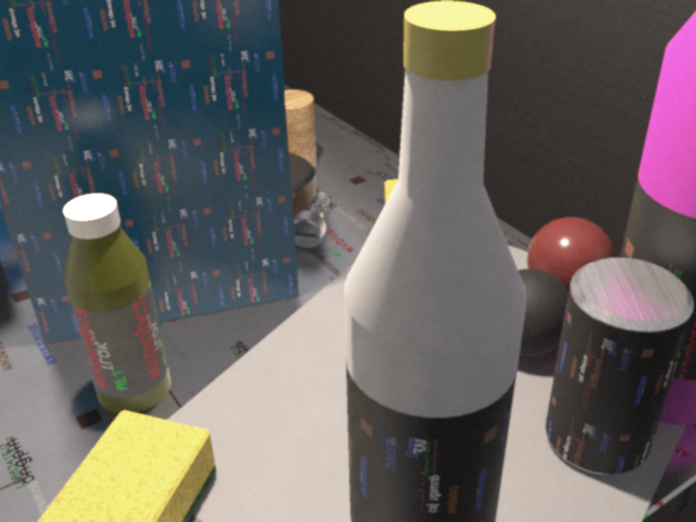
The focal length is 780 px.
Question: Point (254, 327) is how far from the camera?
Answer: 59.7 cm

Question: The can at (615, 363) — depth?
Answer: 41.9 cm

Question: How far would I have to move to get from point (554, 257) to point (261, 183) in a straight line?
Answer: 22.4 cm

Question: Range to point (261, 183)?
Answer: 56.2 cm

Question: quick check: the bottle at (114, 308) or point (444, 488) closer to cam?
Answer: point (444, 488)

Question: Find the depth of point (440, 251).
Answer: 28.5 cm

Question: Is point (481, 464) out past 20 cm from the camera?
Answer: yes

